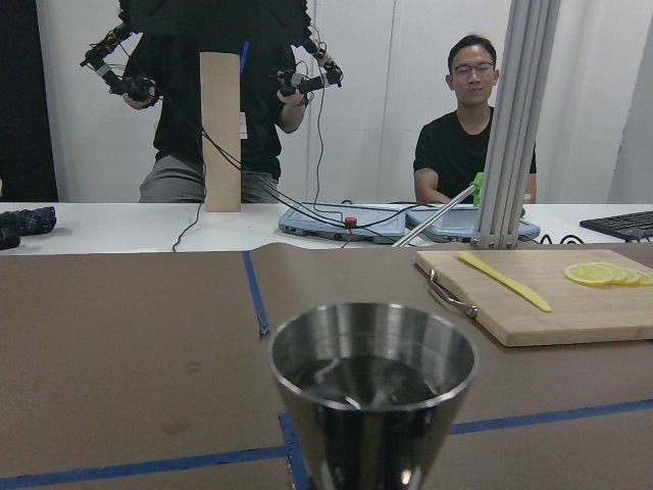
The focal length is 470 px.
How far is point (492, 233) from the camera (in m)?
0.748
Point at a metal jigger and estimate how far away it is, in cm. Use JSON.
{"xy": [372, 377], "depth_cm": 13.3}
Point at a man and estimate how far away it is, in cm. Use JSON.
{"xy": [452, 143], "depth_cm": 188.3}
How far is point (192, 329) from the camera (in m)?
0.472
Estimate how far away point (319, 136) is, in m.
2.573
